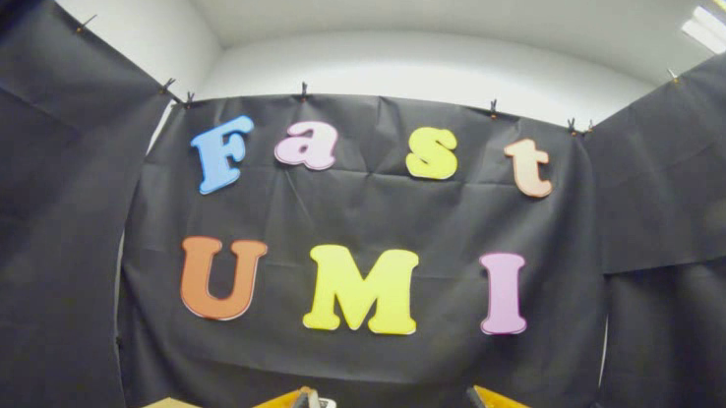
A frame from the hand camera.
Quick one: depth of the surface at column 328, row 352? About 86cm
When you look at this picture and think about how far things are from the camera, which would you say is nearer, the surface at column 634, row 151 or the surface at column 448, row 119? The surface at column 634, row 151
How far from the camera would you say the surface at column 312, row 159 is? About 124cm
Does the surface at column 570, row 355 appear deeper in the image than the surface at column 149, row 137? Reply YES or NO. NO
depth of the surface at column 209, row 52 About 180cm
